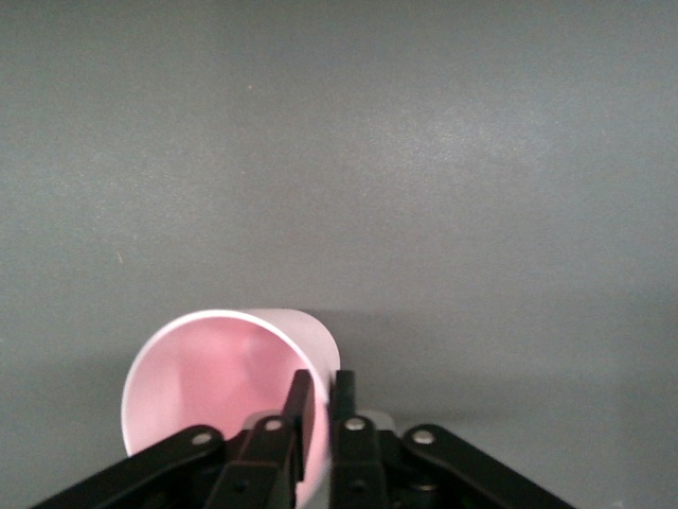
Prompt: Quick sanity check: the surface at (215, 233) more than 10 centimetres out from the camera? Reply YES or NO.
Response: YES

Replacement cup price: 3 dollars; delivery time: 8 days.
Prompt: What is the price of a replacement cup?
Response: 3 dollars

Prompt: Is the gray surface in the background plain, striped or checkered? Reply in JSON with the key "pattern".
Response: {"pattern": "plain"}

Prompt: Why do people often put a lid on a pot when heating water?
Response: A lid keeps heat in, so the water boils faster.

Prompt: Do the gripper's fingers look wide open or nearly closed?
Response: The gripper's fingers look nearly closed, with only a narrow gap between their tips.

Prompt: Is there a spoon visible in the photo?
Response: No, there is no spoon visible in the photo.

